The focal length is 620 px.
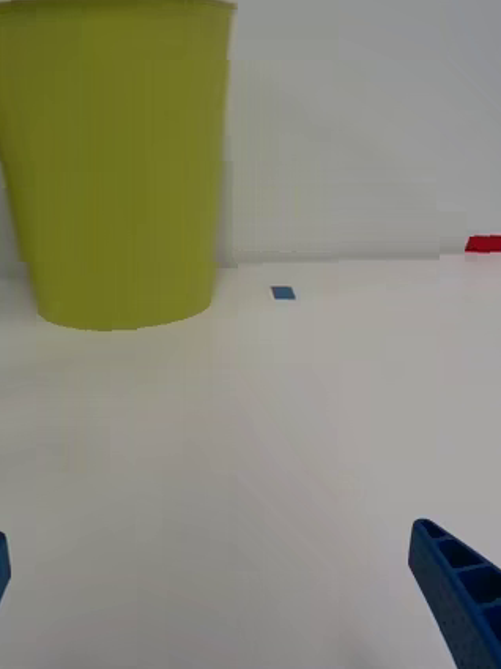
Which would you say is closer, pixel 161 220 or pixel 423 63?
pixel 161 220

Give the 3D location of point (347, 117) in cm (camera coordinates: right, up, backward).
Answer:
(9.3, 21.0, -61.6)

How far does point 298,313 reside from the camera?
516 mm

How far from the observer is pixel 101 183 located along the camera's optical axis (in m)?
0.43

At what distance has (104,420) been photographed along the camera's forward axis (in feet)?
1.16

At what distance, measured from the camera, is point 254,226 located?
649mm

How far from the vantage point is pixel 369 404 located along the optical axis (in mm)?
368

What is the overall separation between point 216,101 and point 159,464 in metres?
0.28

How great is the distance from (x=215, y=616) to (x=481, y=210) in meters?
0.57

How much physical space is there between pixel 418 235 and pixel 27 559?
0.54 m

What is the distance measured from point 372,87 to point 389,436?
400 millimetres

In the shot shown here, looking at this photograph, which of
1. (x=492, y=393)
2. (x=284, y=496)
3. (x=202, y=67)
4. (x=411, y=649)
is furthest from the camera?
(x=202, y=67)

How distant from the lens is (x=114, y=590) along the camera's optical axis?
0.23 meters

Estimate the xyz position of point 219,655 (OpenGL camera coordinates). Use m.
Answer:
(-0.010, -0.108, -0.203)

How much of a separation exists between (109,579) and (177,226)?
295 millimetres

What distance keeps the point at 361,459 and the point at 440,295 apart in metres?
0.28

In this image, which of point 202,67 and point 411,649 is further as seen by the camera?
point 202,67

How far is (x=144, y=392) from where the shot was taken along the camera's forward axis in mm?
385

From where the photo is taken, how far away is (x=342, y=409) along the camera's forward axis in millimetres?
364

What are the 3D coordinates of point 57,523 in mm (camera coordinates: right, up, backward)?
(-86, -84, -265)

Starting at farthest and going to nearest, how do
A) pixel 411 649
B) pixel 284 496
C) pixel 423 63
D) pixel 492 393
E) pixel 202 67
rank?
pixel 423 63 > pixel 202 67 > pixel 492 393 > pixel 284 496 > pixel 411 649

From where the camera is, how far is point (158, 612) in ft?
0.72

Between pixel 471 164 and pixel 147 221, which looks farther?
pixel 471 164
